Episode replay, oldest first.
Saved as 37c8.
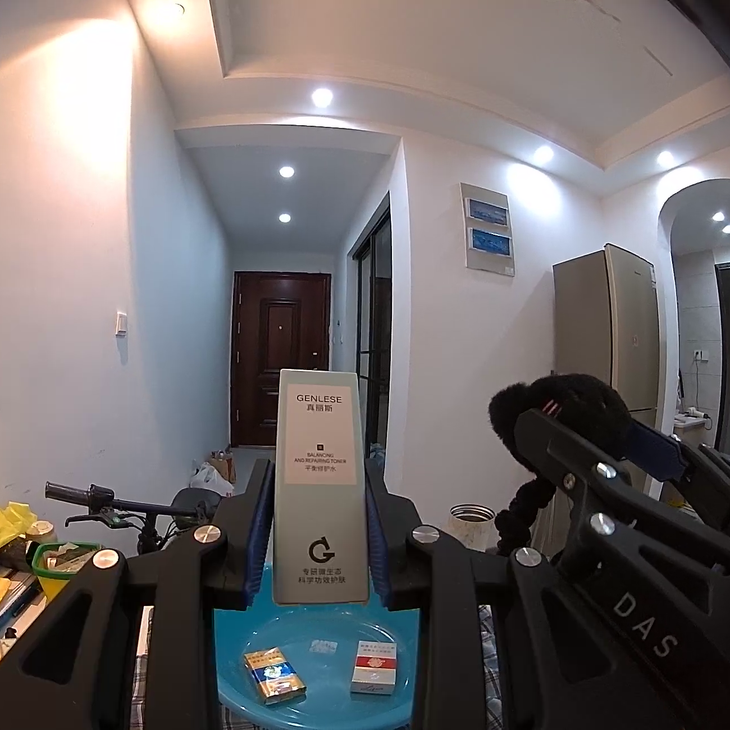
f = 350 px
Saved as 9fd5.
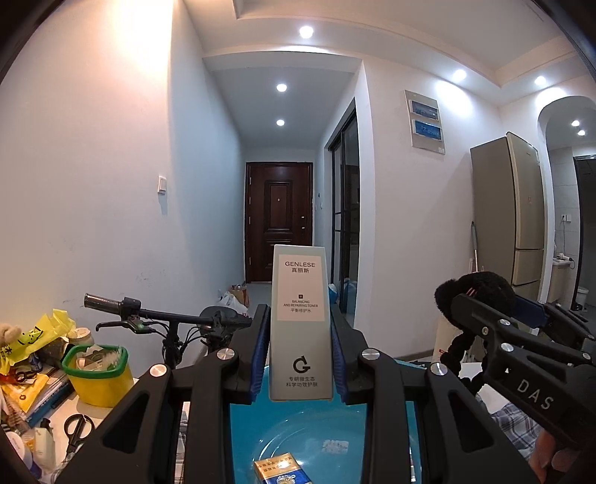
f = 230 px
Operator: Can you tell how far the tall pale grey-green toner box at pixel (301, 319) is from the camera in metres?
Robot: 0.099
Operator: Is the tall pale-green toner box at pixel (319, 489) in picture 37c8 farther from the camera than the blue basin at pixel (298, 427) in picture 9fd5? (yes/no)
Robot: No
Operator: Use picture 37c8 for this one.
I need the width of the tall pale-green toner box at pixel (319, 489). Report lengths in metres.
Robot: 0.027
